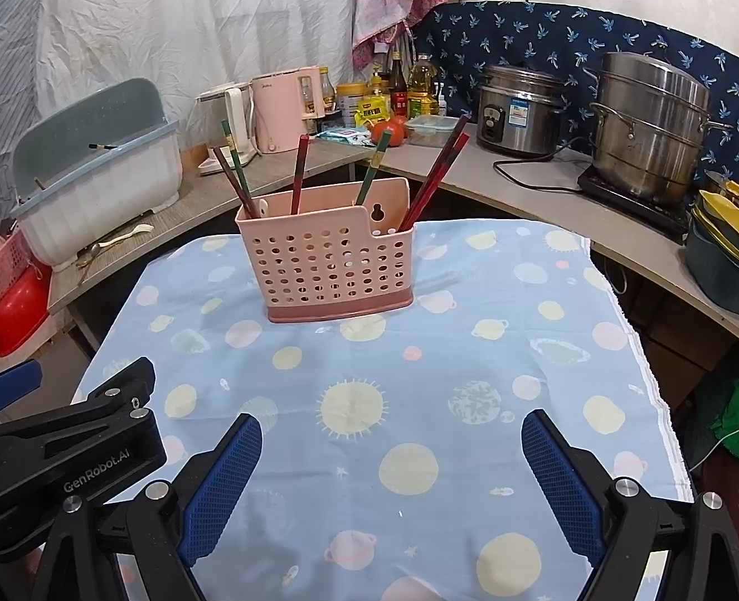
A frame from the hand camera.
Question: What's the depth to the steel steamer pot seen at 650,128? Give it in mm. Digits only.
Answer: 451

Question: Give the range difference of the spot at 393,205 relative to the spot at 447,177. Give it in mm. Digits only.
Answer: -322

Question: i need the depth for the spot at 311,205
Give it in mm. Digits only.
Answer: 395

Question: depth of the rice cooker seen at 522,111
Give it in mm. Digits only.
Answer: 752

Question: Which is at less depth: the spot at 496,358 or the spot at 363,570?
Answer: spot at 363,570

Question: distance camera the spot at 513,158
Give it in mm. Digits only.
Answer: 850

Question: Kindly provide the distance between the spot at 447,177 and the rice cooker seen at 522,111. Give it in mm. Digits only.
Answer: 324

